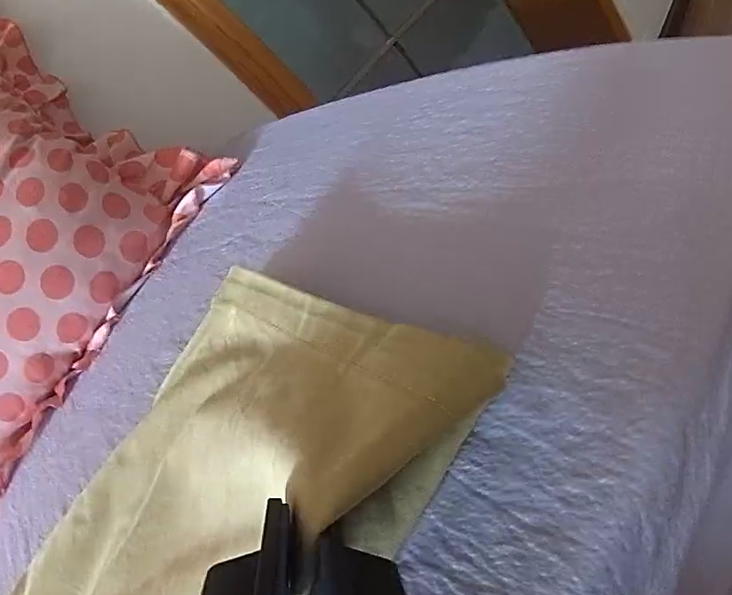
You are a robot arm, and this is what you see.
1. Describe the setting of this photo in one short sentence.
It is a bed covered with a pale purple sheet, indoors.
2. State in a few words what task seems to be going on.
Folding or moving a piece of fabric
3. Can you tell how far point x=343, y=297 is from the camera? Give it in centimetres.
Maybe 22.2 cm.
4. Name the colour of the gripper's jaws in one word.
Black
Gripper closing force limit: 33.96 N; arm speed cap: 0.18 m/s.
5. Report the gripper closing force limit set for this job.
33.96 N
